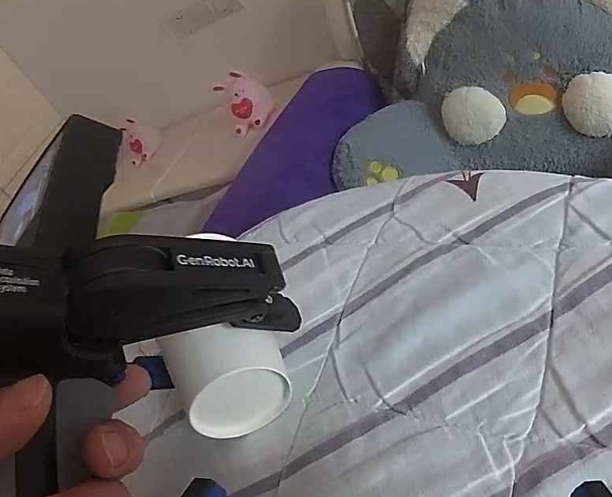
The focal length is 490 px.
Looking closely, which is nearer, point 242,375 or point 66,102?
point 242,375

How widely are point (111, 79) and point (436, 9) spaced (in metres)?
1.273

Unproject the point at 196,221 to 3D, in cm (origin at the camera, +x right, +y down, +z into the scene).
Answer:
(-23.9, -6.5, 105.4)

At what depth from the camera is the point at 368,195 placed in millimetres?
322

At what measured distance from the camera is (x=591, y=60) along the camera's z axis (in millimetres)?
550

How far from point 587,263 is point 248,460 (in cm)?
19.1

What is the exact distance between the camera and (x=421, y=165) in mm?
724

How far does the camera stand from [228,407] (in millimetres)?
220

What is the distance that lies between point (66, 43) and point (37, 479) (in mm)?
1795

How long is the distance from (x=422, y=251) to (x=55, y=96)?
1.978 metres

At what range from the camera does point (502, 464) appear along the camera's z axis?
161mm

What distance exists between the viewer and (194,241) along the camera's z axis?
178 mm

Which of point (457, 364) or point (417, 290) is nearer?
point (457, 364)

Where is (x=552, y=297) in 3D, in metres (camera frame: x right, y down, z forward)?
(0.109, 0.019, 0.198)

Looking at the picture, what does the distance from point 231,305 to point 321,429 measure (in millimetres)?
75

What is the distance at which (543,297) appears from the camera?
20.1 cm

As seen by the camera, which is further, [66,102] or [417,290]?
[66,102]

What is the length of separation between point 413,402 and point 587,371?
7.7cm

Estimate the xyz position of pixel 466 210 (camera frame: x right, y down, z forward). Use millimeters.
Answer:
(88, -23, 264)

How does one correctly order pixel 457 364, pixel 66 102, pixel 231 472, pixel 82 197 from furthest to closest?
1. pixel 66 102
2. pixel 231 472
3. pixel 457 364
4. pixel 82 197

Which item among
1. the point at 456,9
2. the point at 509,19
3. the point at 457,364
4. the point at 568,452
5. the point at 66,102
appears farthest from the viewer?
the point at 66,102

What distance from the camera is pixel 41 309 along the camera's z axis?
12.8 centimetres

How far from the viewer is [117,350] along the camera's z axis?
161 mm
